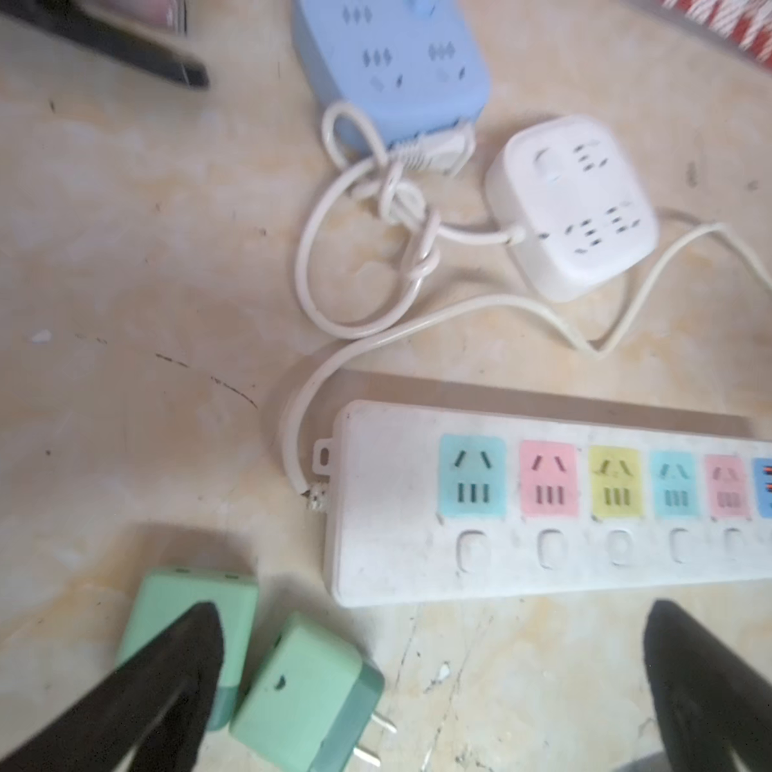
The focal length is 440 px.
To get to the white power strip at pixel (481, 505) in this view, which way must the green plug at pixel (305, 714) slide, left or right?
A: left
B: right
Answer: B
In the camera image, is the green plug up or down from the white power strip?
A: up
B: down
Answer: B
Suppose the gripper extends 3.7 centimetres forward. Do the fingertips end up short of the point level with the white power strip?
A: No
B: Yes
Answer: B
